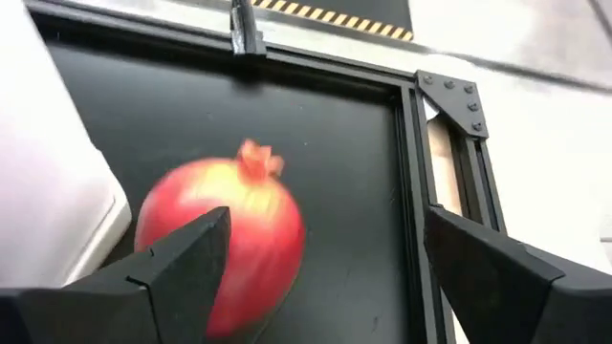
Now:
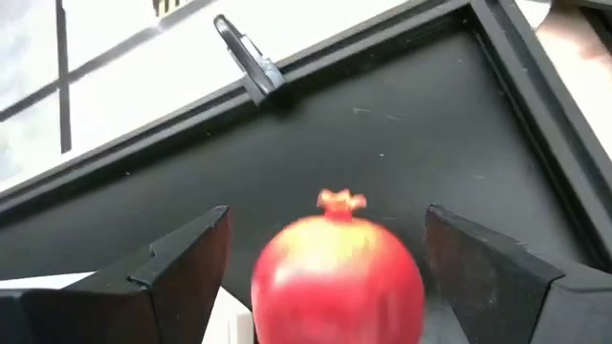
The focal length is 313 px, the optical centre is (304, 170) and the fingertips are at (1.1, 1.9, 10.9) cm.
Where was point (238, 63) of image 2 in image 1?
[234, 19]
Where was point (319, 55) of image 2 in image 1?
[300, 56]
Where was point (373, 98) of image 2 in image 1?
[316, 112]
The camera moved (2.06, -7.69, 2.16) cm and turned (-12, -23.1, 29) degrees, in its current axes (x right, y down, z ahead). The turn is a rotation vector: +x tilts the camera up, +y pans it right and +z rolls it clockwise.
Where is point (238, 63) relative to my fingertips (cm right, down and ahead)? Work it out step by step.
Match in image 1: (234, 19)
Lens distortion: small
Corrected for the turn = (234, 19) rotated by (12, 23.1, -29) degrees = (270, -31)
Parallax in y = -31 - 63 = -94 px
Pixels from centre = -31 - 170 = -201 px
Depth = (focal length × move down - pixels from centre × move ahead) / parallax = (313 × (-7.69) - (-201) × 2.16) / (-94) = (-2406.97 - (-434.16)) / (-94) = -1972.81 / (-94) = 21.0 cm
Right of the camera = (x - centre x) × depth / focal length = (238 - 304) × 21.0 / 313 = -4.4 cm
Down from the camera = (y - centre y) × depth / focal length = (63 - 170) × 21.0 / 313 = -7.2 cm
From the fingertips = (right, down, depth) - fingertips = (-4.4, -7.2, 21.0) - (1.1, 1.9, 10.9) = (-5.5, -9.1, 10.1) cm
Would the fingertips close on that exact spot? no
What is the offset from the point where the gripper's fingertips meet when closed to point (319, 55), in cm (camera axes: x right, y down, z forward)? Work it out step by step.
Match in image 1: (300, 56)
Lens distortion: small
Corrected for the turn = (300, 56) rotated by (12, 23.1, -29) degrees = (349, -45)
Parallax in y = -45 - 55 = -100 px
Pixels from centre = -45 - 170 = -215 px
Depth = (focal length × move down - pixels from centre × move ahead) / parallax = (313 × (-7.69) - (-215) × 2.16) / (-100) = (-2406.97 - (-464.4)) / (-100) = -1942.57 / (-100) = 19.4 cm
Right of the camera = (x - centre x) × depth / focal length = (319 - 304) × 19.4 / 313 = 0.9 cm
Down from the camera = (y - centre y) × depth / focal length = (55 - 170) × 19.4 / 313 = -7.1 cm
From the fingertips = (right, down, depth) - fingertips = (0.9, -7.1, 19.4) - (1.1, 1.9, 10.9) = (-0.2, -9.0, 8.5) cm
Would the fingertips close on that exact spot? no
